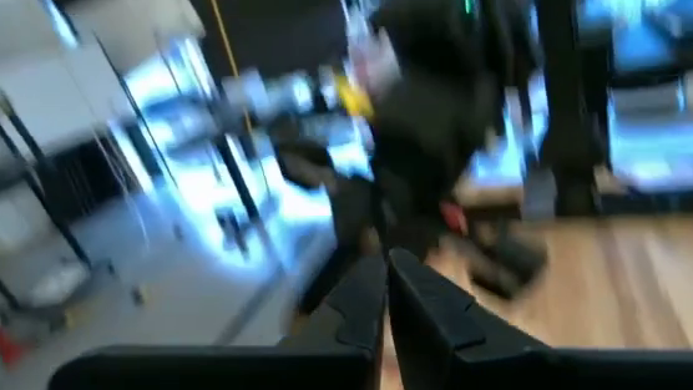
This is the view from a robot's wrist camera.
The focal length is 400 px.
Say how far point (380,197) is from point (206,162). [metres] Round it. 4.02
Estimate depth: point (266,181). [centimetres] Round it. 364
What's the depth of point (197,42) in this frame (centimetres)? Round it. 359
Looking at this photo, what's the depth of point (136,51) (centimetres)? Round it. 378
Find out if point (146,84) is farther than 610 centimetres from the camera No.
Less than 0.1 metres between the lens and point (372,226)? No.
